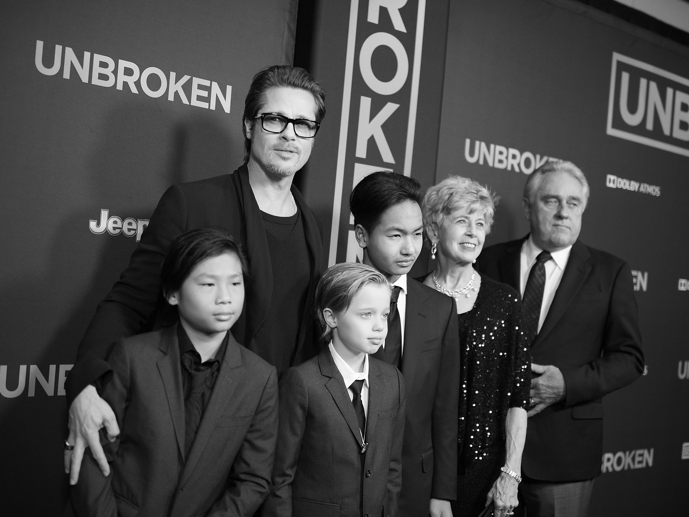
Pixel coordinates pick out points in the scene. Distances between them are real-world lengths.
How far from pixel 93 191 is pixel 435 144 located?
1.75m

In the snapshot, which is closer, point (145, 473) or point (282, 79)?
point (145, 473)

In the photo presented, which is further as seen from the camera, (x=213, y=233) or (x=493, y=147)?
(x=493, y=147)

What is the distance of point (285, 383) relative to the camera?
199 cm

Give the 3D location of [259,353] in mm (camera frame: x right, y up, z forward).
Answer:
(-275, -308, 2082)

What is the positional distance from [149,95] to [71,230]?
634 millimetres

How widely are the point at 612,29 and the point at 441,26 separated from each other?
160 centimetres

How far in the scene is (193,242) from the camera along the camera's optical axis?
1.80 metres

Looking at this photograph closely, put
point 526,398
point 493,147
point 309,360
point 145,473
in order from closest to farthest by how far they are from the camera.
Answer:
1. point 145,473
2. point 309,360
3. point 526,398
4. point 493,147

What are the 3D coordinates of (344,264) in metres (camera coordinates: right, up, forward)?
(0.00, -0.02, 2.10)

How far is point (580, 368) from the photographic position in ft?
9.14

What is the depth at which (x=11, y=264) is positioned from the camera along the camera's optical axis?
237cm

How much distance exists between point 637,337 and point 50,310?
2491mm

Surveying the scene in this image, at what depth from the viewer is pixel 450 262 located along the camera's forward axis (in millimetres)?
2449

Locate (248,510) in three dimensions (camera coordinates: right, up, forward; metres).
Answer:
(-0.27, -0.71, 1.80)

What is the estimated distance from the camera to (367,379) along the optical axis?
205 centimetres

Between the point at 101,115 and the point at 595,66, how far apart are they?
3201 mm

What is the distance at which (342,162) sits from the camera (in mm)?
3086

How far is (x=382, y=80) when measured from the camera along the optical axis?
3193 mm

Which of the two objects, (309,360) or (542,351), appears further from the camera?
(542,351)

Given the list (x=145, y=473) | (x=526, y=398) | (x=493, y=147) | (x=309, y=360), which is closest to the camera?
(x=145, y=473)

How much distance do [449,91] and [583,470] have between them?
6.88 feet

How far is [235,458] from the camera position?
185 centimetres
